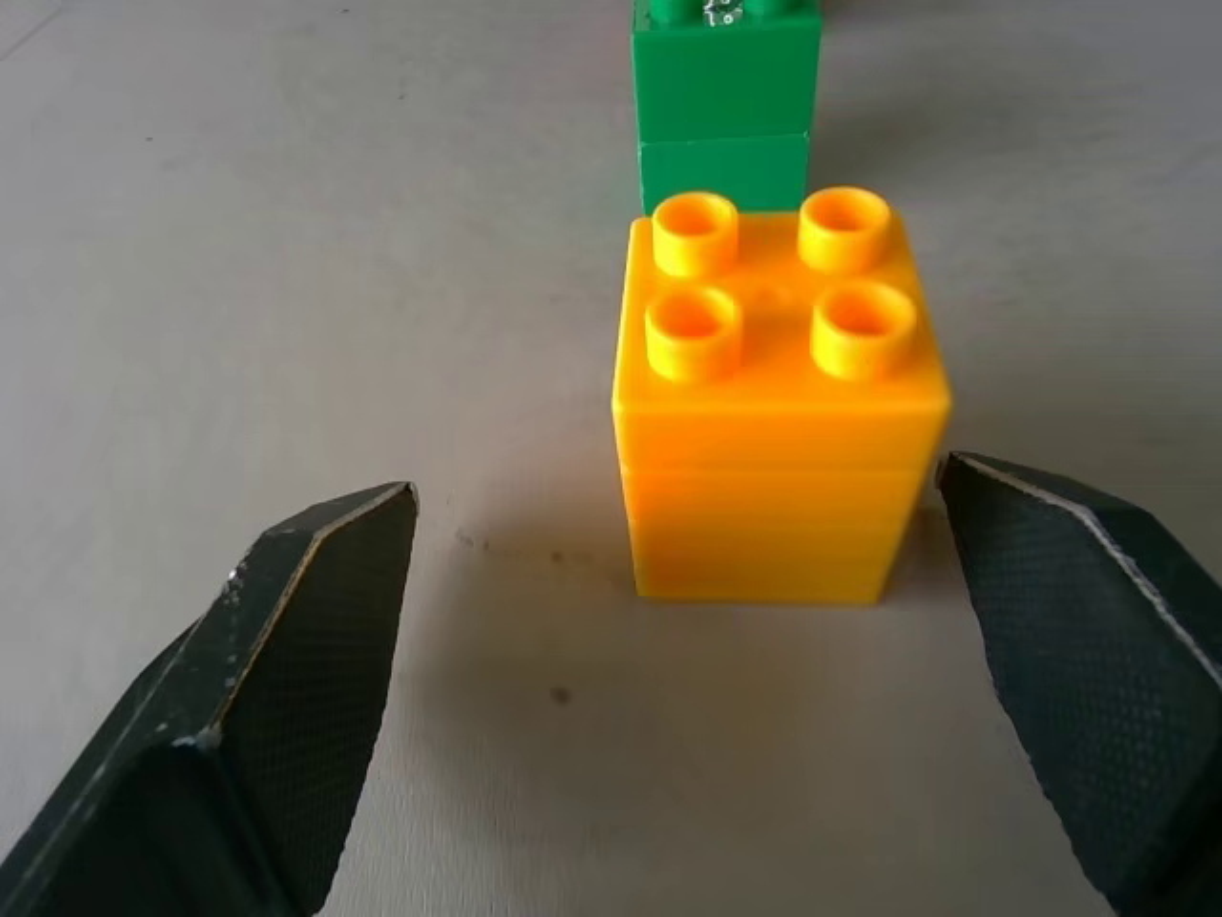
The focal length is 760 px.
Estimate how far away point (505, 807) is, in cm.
8.7
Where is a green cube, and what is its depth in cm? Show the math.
Location: (722, 67)
Opposite edges: (634, 71), (816, 71)
Size in the image = 816 - 634 = 182 px
Physical size ≈ 3.0 cm
Distance from the camera = focal length × physical size / size in the image = 760 × 3.0 / 182 = 12.5 cm
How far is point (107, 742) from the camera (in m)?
0.06
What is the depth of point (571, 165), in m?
0.17
